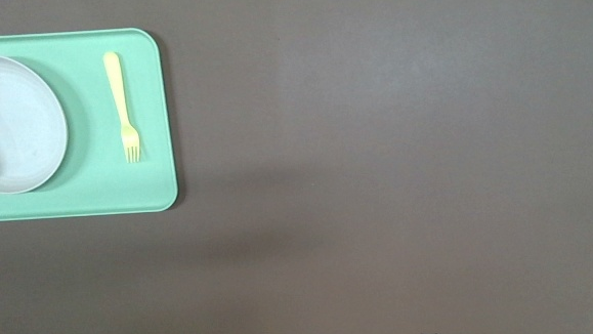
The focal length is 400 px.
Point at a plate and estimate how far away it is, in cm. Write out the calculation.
Position in the image: (26, 124)
Edge pixels: (33, 71), (33, 189)
Span in pixels = 189 - 71 = 118 px
Real span ~ 17.2 cm
Depth = focal length * real span / span in pixels = 400 * 17.2 / 118 = 58.3 cm
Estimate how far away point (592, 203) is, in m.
0.606
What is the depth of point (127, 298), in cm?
64.2
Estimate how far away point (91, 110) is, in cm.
58.1
